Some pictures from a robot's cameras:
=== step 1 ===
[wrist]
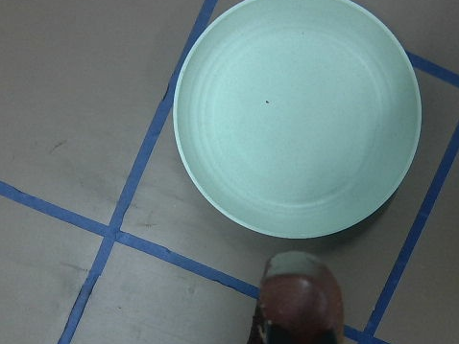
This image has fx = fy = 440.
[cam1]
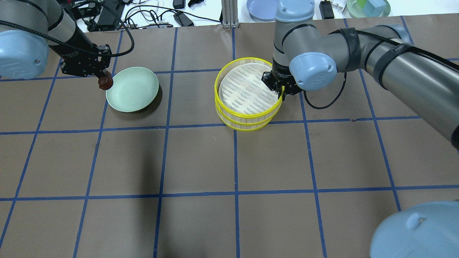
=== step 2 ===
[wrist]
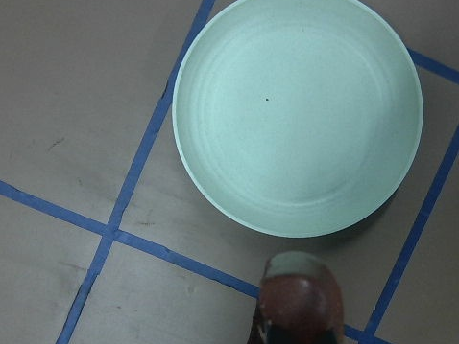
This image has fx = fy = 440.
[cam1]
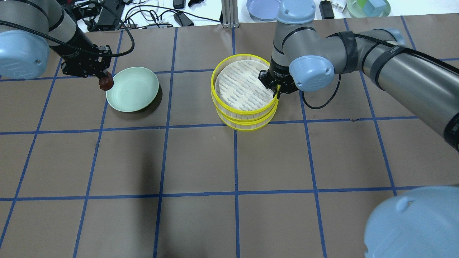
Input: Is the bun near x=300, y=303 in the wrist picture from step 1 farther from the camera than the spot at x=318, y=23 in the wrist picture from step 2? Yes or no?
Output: no
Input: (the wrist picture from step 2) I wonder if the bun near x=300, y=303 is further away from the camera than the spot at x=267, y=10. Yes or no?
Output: no
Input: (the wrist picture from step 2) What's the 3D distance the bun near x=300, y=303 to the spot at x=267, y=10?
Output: around 11.0 in
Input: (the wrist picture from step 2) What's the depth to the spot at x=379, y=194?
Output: around 14.0 in
